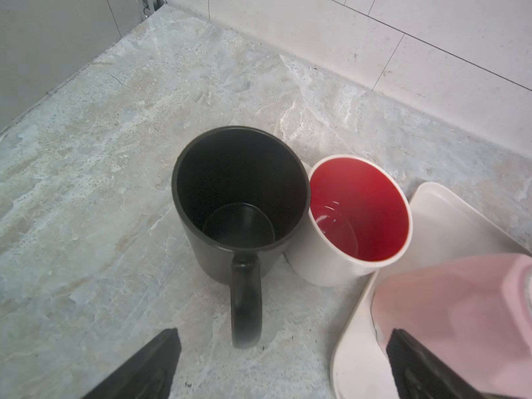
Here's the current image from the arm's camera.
(1) With one ping from a sonar on the camera, would it pick up the echo off the handle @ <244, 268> after the one off the black mug?
Solution: no
(2) With x growing to the right, is centre_x minus the pale pink tray @ <455, 233>'s x greater than zero?
Solution: no
(3) Should the photographer's focus distance for the black mug be set farther or nearer compared with that for the handle?
Solution: farther
